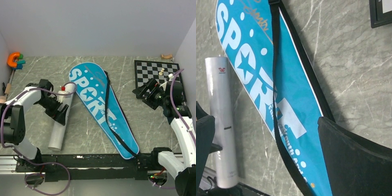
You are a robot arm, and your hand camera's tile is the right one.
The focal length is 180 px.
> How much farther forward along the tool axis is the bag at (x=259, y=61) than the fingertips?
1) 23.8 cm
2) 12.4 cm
1
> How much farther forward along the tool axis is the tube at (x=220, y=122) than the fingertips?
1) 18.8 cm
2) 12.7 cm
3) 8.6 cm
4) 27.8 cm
1
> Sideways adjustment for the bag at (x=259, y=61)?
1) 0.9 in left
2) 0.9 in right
1
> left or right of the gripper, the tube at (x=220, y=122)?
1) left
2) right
1
